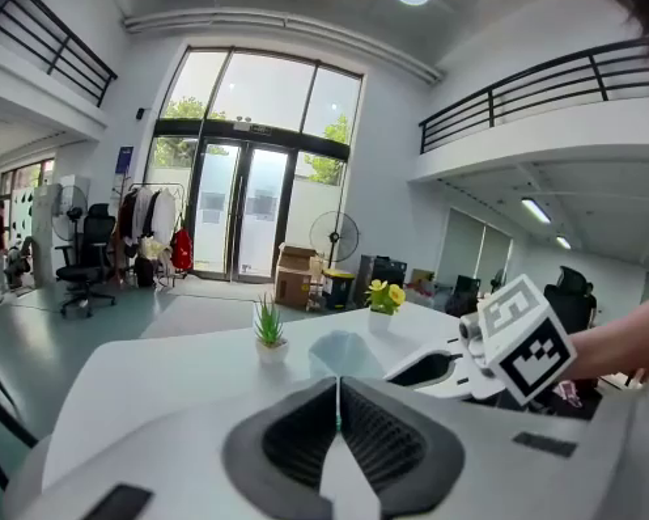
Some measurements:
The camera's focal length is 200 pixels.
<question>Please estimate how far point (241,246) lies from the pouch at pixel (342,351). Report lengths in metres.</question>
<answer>approximately 3.30m</answer>
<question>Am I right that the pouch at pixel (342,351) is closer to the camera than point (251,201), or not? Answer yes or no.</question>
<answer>yes</answer>
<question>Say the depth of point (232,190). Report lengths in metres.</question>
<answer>approximately 3.08m</answer>
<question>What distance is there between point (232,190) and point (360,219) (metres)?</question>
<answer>approximately 2.19m</answer>
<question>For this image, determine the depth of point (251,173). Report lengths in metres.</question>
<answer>approximately 3.12m</answer>
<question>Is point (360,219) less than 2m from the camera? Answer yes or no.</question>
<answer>no</answer>
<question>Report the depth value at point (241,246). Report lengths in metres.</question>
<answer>approximately 3.27m</answer>
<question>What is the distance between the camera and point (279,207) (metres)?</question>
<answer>approximately 3.29m</answer>
